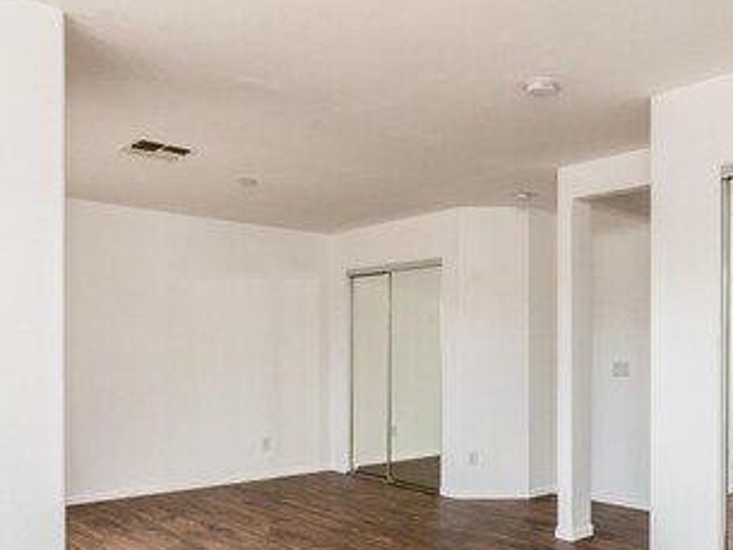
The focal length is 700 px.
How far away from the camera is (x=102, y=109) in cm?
411

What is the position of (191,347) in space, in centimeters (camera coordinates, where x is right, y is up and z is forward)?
(-156, -70, 685)

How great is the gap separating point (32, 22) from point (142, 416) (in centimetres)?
425

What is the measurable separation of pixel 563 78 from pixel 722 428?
5.84 feet

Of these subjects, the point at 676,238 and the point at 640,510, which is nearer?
the point at 676,238

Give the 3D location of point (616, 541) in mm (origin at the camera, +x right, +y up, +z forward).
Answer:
(1691, -1810, 4390)

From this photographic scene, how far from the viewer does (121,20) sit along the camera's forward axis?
3049mm

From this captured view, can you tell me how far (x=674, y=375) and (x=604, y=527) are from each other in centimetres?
208

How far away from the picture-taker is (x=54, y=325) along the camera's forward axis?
2.87 m

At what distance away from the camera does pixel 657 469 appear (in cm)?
323

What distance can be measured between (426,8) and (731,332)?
1.92 m

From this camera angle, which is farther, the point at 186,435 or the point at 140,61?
the point at 186,435

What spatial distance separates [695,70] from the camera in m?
3.10

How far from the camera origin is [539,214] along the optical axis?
20.3 ft

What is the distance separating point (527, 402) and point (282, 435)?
8.82 feet

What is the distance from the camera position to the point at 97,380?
20.9ft

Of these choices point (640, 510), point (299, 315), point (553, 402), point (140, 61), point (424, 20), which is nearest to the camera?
point (424, 20)

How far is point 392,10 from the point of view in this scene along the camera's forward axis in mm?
2767

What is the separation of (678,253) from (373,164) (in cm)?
231

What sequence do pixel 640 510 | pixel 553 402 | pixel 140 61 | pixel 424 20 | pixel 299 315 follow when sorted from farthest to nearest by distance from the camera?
pixel 299 315, pixel 553 402, pixel 640 510, pixel 140 61, pixel 424 20

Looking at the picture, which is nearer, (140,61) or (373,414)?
(140,61)

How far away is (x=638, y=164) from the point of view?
4.29 m

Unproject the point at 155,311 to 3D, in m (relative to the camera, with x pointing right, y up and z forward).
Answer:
(-1.81, -0.36, 6.70)
